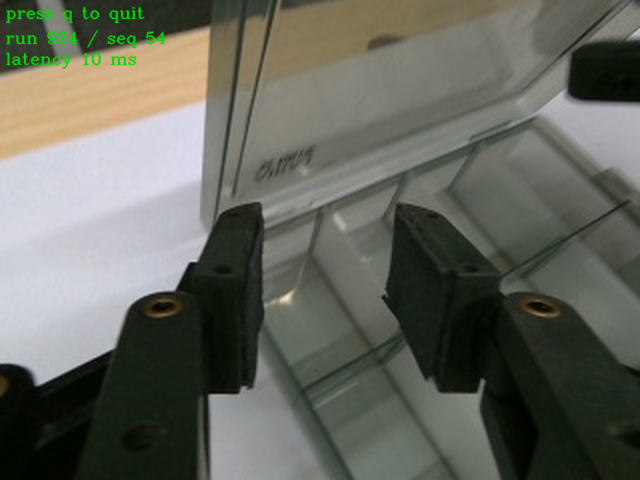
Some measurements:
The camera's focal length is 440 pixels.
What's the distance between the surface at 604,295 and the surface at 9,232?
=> The Euclidean distance from the surface at 604,295 to the surface at 9,232 measures 0.283 m.
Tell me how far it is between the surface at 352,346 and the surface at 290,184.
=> A straight line from the surface at 352,346 to the surface at 290,184 would be 0.080 m long.
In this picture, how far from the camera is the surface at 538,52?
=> In camera coordinates, the surface at 538,52 has a depth of 0.211 m.
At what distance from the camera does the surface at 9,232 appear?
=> The distance from the camera to the surface at 9,232 is 0.205 m.
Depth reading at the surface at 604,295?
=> From the viewpoint of this photo, the surface at 604,295 is 0.201 m away.
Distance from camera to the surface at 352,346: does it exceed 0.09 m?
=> Yes
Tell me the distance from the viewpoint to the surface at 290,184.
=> The z-distance from the camera to the surface at 290,184 is 0.191 m.
